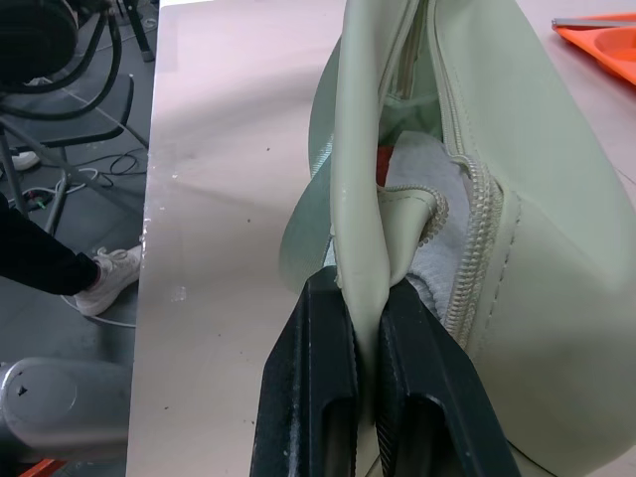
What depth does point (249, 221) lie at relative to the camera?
303 millimetres

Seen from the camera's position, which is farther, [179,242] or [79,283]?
[79,283]

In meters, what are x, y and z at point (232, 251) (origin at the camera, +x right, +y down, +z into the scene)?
(-0.059, 0.010, 0.280)

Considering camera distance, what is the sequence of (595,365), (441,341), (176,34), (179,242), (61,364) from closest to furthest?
(441,341), (595,365), (179,242), (61,364), (176,34)

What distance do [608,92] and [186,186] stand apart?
43.4cm

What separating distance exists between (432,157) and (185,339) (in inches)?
7.01

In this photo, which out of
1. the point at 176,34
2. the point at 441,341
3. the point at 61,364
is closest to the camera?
the point at 441,341

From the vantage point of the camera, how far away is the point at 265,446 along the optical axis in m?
0.055

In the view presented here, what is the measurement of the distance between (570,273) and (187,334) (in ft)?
0.682

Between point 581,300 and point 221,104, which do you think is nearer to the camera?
point 581,300

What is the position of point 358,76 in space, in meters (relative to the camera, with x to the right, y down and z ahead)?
(0.010, -0.037, 0.089)

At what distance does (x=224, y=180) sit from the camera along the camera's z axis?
0.334 meters

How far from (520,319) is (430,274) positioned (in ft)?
0.069

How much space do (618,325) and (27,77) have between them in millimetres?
286

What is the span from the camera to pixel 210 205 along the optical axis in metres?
0.314

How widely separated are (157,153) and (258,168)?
3.96 inches

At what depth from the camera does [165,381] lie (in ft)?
0.714

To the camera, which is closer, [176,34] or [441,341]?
[441,341]

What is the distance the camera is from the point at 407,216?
8.2cm

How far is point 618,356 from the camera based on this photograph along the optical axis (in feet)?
0.283

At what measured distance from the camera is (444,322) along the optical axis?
0.084m

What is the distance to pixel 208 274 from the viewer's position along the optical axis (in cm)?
26.7

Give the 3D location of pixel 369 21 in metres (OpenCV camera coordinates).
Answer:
(0.013, -0.053, 0.096)
